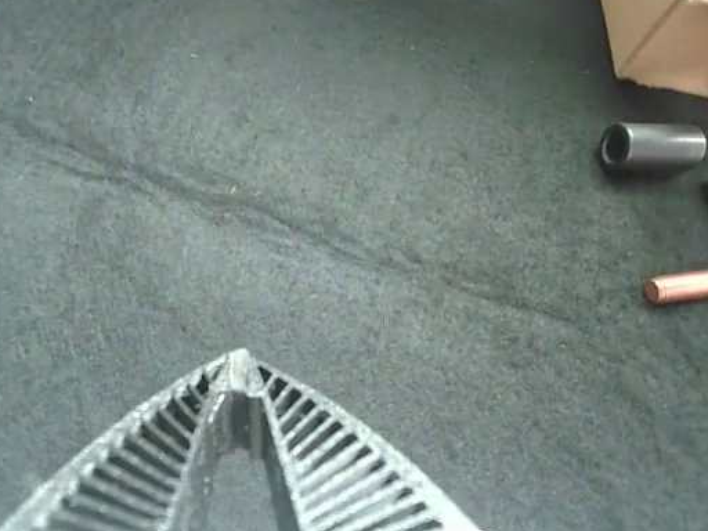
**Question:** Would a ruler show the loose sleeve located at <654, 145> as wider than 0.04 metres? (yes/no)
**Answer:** no

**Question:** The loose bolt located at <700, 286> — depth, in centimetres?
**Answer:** Somewhere near 20.9 centimetres.

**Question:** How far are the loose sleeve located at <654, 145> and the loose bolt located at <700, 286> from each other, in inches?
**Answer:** My estimate is 2.0 inches.

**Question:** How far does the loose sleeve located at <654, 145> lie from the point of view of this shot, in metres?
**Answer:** 0.221 metres from the camera.

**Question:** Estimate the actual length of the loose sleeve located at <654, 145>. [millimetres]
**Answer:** I'd guess 36 millimetres.

